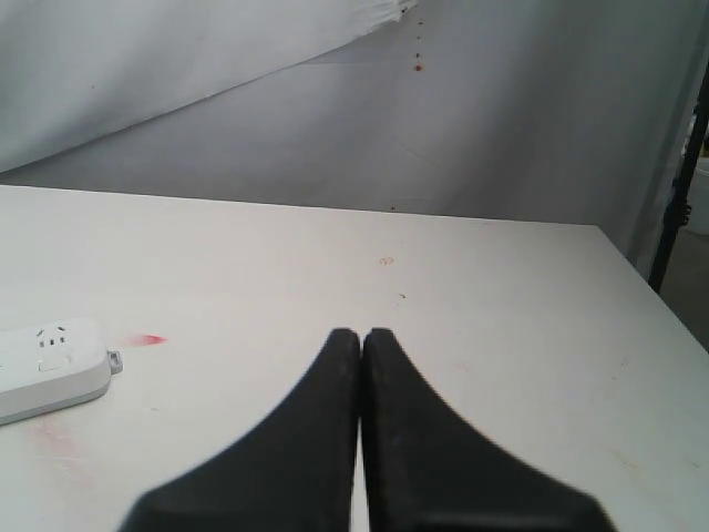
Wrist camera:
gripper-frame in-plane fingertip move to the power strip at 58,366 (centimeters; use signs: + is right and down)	-19, 13
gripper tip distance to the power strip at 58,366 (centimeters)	31
